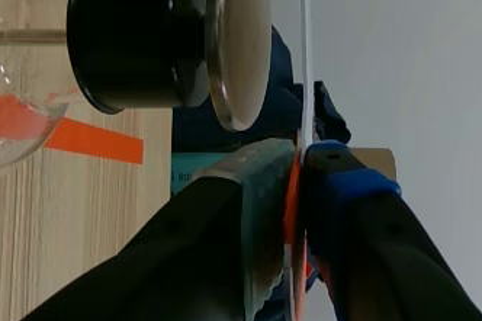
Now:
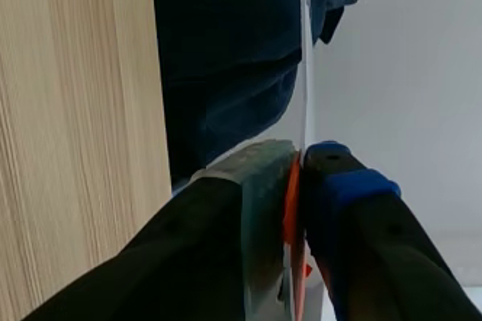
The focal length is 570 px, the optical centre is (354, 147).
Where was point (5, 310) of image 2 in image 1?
out of view
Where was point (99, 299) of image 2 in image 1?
on the gripper
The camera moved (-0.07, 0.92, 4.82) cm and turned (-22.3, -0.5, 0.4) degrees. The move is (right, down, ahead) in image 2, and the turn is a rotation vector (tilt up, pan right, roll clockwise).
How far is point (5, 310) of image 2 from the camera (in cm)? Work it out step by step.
In image 1: out of view, so can't triangulate
Estimated depth ≈ 27.5 cm
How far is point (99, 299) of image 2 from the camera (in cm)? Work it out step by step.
In image 1: it moves with the camera, so can't triangulate
Estimated depth ≈ 6.8 cm
